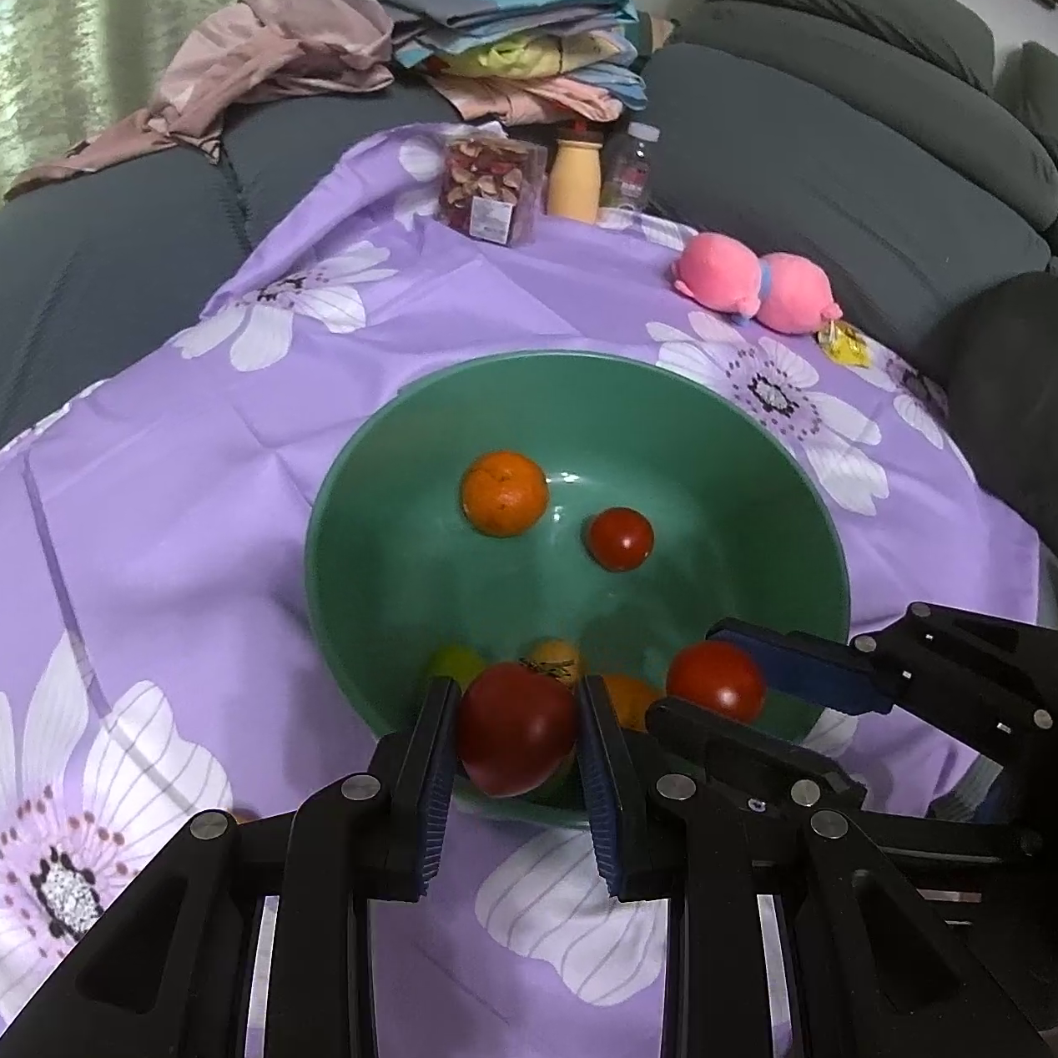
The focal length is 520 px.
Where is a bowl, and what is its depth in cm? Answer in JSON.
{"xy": [400, 575], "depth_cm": 22.9}
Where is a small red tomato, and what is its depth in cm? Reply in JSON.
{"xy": [618, 537], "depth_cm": 23.7}
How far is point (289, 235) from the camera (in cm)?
39.0
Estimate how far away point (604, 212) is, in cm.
56.0
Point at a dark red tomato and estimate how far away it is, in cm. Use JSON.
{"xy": [516, 725], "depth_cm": 10.3}
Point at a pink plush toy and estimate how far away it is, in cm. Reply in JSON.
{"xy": [776, 289], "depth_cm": 41.7}
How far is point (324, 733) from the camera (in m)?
0.18
